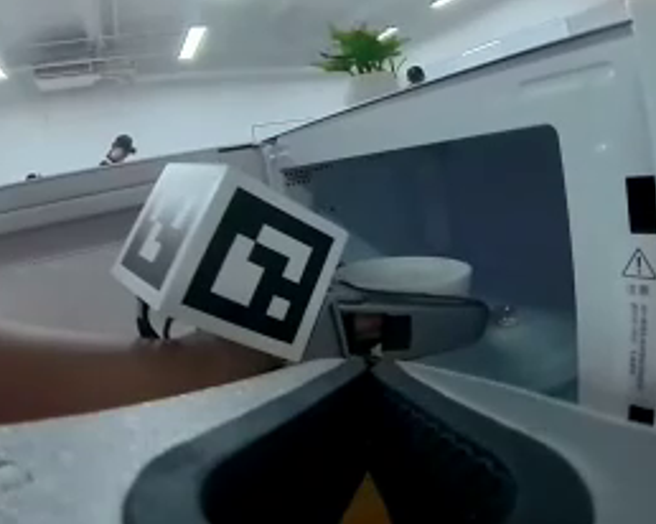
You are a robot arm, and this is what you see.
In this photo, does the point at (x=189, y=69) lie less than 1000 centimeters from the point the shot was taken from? Yes.
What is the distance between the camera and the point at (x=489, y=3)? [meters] 3.725 meters.
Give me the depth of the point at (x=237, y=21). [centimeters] 416.7 centimeters.
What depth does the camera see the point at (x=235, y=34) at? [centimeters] 439.8 centimeters.
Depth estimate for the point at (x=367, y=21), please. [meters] 4.279 meters.
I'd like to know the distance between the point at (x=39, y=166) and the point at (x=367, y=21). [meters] 4.665 meters.
